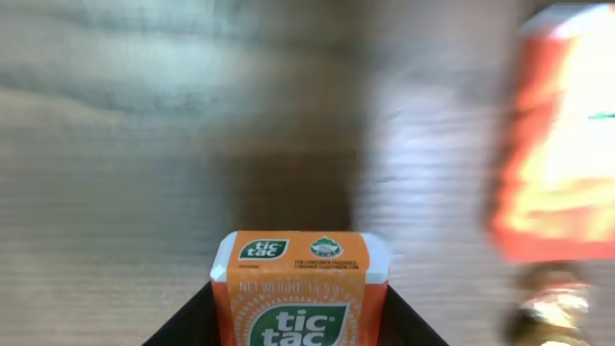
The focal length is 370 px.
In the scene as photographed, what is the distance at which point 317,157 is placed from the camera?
4.04 inches

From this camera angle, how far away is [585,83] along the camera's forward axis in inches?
3.30

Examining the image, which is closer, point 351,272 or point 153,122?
point 351,272

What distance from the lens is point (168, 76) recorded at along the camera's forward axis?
3.59 inches

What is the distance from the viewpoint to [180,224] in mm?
109

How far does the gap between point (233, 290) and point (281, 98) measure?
49 millimetres

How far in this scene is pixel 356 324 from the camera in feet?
0.26

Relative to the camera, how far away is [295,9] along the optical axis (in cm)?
8.7

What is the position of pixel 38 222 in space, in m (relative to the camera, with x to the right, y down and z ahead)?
(-0.081, 0.015, 0.106)

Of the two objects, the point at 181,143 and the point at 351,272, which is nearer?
the point at 351,272

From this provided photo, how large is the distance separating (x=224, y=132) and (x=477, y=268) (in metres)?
0.09

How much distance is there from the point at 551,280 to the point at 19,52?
0.547ft

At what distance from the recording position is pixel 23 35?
0.279 ft

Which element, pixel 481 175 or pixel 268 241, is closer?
pixel 268 241

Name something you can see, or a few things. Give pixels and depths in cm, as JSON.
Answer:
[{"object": "orange mint box", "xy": [300, 303], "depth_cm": 7.6}, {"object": "gold candy", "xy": [553, 327], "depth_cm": 12.2}, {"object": "orange pack", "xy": [581, 135], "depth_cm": 8.9}]

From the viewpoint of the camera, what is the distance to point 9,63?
87 millimetres

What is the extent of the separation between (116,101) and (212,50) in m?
0.03

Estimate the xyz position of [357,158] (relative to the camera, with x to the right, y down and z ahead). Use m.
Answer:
(0.014, -0.004, 0.103)
